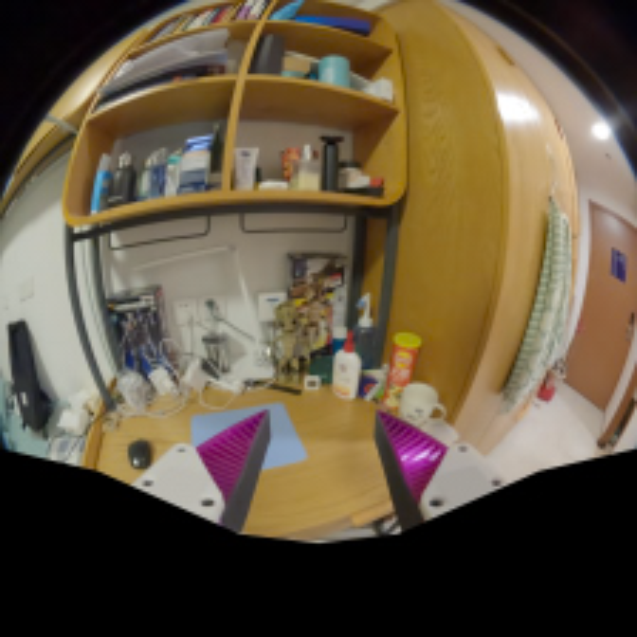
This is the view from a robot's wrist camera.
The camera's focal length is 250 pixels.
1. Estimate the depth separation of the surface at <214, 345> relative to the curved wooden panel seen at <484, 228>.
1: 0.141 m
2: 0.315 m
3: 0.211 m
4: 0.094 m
2
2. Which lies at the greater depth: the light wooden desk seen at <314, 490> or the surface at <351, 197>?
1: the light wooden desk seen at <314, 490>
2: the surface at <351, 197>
2
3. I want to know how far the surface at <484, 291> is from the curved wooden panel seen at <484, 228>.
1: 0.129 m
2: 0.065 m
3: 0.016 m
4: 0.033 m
1
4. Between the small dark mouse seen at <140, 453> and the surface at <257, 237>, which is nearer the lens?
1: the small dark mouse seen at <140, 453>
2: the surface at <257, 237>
1
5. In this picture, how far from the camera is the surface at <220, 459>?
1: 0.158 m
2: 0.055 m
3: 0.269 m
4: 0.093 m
4
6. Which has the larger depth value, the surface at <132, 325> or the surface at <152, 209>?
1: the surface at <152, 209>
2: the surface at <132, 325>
2
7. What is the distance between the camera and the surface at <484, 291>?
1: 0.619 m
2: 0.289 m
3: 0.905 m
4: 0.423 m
4
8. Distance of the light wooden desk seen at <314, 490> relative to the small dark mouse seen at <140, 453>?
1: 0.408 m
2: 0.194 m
1
